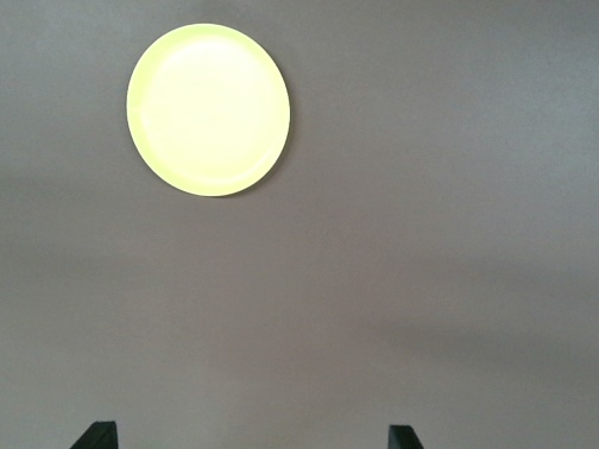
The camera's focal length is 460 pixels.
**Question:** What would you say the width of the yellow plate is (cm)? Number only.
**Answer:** 18.7

